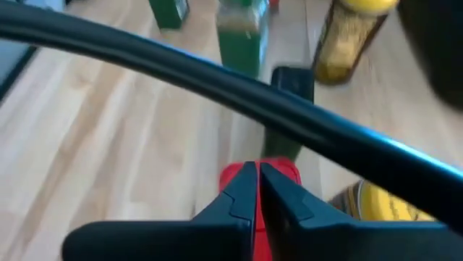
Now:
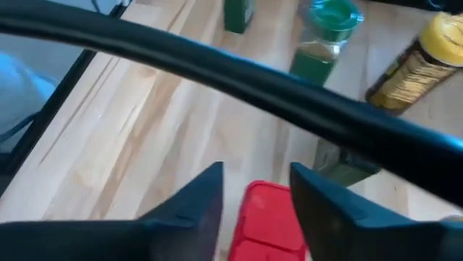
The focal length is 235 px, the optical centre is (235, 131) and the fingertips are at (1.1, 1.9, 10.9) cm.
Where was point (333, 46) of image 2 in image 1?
[251, 14]
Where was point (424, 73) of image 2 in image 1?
[351, 31]
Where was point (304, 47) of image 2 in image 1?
[225, 22]
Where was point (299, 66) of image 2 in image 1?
[227, 46]
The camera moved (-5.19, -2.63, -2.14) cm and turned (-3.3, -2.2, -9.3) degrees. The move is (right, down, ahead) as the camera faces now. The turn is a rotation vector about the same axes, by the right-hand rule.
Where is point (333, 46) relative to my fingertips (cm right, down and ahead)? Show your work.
Same point in image 1: (251, 14)
Lens distortion: small
With the camera's turn undone = (251, 14) rotated by (3.3, 2.2, 9.3) degrees = (281, 1)
Parallax in x = 281 - 333 = -52 px
Pixels from centre = 281 - 235 = 46 px
Depth = (focal length · move right - pixels from centre · move ahead) / parallax = (235 · (-5.19) - 46 · (-2.14)) / (-52) = (-1219.65 - (-98.44)) / (-52) = -1121.21 / (-52) = 21.6 cm
Right of the camera = (x - centre x) · depth / focal length = (333 - 235) · 21.6 / 235 = 9.0 cm
Down from the camera = (y - centre y) · depth / focal length = (46 - 131) · 21.6 / 235 = -7.8 cm
Offset = (right, down, depth) - fingertips = (9.0, -7.8, 21.6) - (1.1, 1.9, 10.9) = (7.9, -9.7, 10.7) cm
If I closed now, would that point be between the fingertips? no
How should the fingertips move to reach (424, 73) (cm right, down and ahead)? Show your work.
Same point in image 1: (351, 31)
Lens distortion: small
With the camera's turn undone = (351, 31) rotated by (3.3, 2.2, 9.3) degrees = (382, 34)
Parallax in x = 382 - 424 = -42 px
Pixels from centre = 382 - 235 = 147 px
Depth = (focal length · move right - pixels from centre · move ahead) / parallax = (235 · (-5.19) - 147 · (-2.14)) / (-42) = (-1219.65 - (-314.58)) / (-42) = -905.07 / (-42) = 21.5 cm
Right of the camera ≈ 17.5 cm
Down from the camera ≈ -5.4 cm
Offset = (right, down, depth) - fingertips = (17.5, -5.4, 21.5) - (1.1, 1.9, 10.9) = (16.4, -7.3, 10.6) cm
If I closed now, would that point be between the fingertips? no
